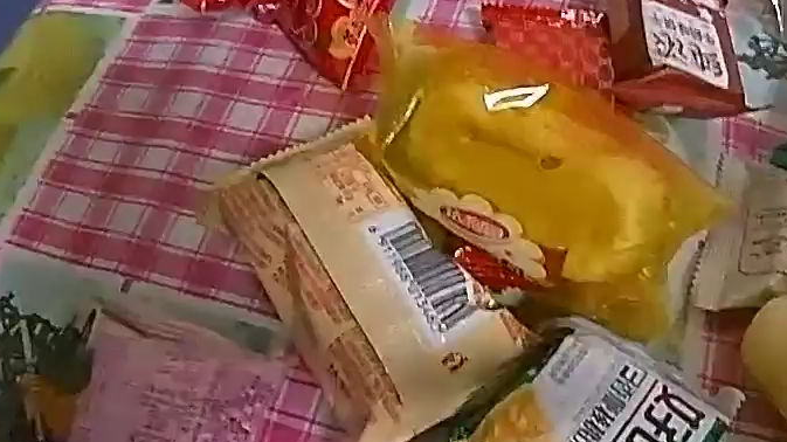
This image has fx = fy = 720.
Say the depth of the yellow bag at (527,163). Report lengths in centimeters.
17.5
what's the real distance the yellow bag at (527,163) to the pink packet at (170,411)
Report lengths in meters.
0.110
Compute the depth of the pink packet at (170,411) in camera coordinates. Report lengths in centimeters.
17.7
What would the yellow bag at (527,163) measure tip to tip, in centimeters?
9.3
